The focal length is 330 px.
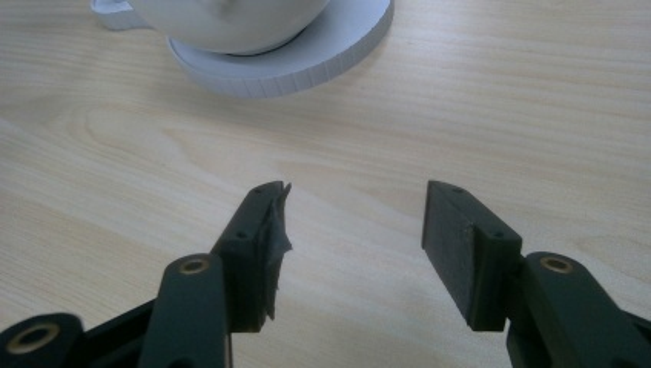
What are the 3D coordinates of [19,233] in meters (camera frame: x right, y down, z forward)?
(-0.178, 0.029, 0.193)

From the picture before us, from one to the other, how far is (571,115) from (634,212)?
56 mm

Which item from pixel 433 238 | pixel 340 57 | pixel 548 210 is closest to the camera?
pixel 433 238

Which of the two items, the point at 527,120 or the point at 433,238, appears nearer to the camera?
the point at 433,238

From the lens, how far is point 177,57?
229 millimetres

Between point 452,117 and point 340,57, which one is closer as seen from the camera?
point 452,117

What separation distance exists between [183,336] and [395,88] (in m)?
0.182

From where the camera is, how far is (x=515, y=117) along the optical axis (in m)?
0.177

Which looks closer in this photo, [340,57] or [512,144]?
[512,144]

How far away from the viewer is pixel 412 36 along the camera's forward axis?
0.720 ft

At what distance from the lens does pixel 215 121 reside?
211mm

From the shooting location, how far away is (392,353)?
133 mm

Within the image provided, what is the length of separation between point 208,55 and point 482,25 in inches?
7.10

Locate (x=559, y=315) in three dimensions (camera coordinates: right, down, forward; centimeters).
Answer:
(3.8, 2.1, 5.4)

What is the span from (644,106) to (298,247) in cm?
18.8

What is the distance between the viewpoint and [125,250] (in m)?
0.176

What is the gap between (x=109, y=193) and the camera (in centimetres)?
19.7

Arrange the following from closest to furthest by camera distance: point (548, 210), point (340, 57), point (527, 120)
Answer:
point (548, 210) < point (527, 120) < point (340, 57)

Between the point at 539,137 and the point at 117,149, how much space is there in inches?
9.72

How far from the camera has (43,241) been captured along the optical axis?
188 mm

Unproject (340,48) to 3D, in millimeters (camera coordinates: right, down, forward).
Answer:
(9, -83, 205)

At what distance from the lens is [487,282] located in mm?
73
